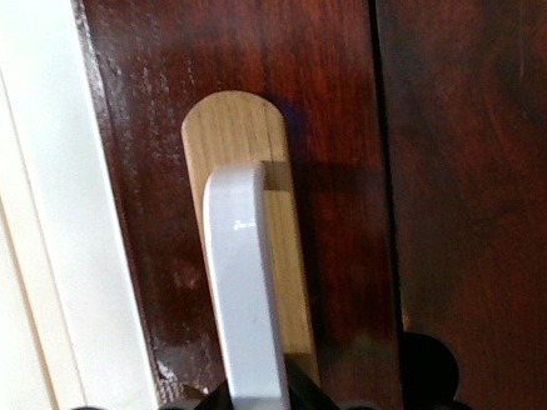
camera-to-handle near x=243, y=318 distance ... 12.2 centimetres
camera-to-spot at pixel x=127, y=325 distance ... 18.6 centimetres
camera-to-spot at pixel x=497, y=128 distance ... 15.4 centimetres
